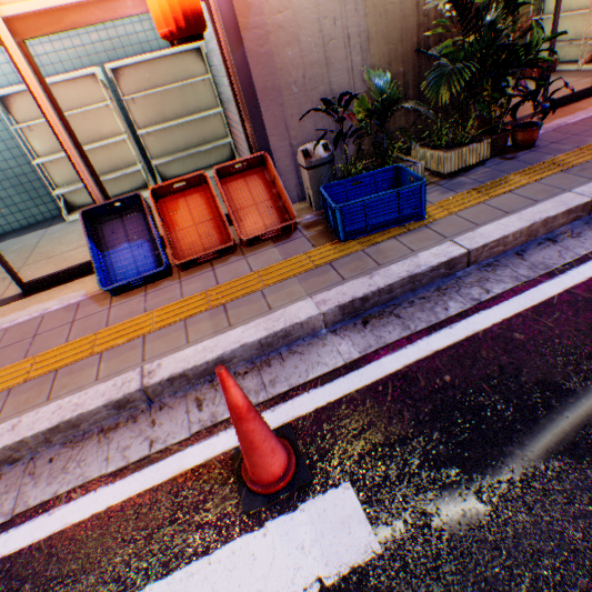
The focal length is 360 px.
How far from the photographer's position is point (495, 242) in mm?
2997

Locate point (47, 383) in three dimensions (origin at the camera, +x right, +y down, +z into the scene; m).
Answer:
(-1.90, 0.66, 2.86)

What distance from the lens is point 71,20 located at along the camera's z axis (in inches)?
120

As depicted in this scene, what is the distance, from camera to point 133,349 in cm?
294

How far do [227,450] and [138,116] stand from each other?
5886 millimetres

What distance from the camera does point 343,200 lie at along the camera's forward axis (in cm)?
390

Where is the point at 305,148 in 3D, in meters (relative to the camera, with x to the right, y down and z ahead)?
(0.12, -1.67, 3.88)

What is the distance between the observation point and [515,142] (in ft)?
14.1

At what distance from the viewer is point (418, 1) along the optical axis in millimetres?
3746

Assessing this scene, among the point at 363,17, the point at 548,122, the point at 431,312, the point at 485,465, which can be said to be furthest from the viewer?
the point at 548,122

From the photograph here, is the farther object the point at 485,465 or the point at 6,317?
the point at 6,317

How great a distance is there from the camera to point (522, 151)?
4.27 metres

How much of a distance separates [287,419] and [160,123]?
583cm

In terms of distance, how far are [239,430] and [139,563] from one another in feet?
2.79

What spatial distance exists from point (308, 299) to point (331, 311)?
0.80 feet

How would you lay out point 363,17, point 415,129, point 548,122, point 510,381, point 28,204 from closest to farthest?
point 510,381 < point 363,17 < point 415,129 < point 548,122 < point 28,204

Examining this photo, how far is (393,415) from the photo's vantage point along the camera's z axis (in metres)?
2.18

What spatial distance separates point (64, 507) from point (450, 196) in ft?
13.6

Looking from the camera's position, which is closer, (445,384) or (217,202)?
(445,384)

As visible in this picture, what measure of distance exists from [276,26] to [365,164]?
1.79 m

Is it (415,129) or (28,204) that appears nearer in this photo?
(415,129)

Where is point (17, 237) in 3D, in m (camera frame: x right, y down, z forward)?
(-4.66, -1.01, 6.09)

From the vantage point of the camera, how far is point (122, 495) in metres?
2.22
